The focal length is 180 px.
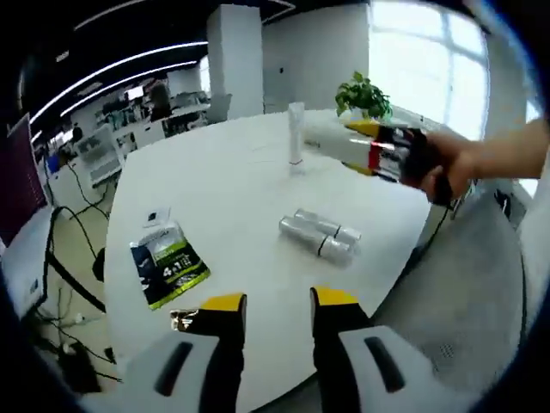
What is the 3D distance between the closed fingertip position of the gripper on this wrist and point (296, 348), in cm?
11.9

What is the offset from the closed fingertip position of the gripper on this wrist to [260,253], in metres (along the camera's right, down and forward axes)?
(-0.022, 0.017, 0.131)

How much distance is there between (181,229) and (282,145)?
333 mm

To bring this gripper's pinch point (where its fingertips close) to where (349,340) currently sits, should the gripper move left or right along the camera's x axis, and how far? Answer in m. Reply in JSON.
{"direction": "right", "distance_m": 0.030}

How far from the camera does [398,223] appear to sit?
267mm

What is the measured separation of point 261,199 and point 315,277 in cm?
17.4

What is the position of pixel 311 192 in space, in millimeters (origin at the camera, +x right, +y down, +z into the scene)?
(63, -27, 336)

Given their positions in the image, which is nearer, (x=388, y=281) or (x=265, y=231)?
(x=388, y=281)

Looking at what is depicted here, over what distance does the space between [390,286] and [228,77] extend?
3.206 meters

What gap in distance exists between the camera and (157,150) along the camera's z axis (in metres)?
0.618

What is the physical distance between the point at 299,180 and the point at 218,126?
0.523 metres

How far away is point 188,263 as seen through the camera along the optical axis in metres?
0.245

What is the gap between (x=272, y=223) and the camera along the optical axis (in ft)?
0.960

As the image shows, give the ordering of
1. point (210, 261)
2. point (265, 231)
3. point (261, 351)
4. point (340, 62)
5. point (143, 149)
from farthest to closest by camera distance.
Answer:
point (340, 62), point (143, 149), point (265, 231), point (210, 261), point (261, 351)

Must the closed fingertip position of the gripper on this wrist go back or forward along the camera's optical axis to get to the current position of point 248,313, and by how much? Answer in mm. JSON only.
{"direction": "forward", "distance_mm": 70}

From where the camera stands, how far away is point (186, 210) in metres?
0.331

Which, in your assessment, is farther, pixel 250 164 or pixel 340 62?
pixel 340 62

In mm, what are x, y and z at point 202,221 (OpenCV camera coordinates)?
(-137, 27, 307)

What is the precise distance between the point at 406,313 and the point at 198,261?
303 millimetres

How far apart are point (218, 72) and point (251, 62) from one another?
645 millimetres

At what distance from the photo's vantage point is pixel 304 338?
16.8 cm

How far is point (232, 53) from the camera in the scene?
82.28 inches

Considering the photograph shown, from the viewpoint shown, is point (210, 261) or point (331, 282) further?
point (210, 261)

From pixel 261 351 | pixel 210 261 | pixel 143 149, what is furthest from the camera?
pixel 143 149

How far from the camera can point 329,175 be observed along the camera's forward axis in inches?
14.53

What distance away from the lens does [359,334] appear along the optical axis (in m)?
0.054

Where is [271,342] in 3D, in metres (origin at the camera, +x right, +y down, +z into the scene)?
(-0.008, 0.157, 0.167)
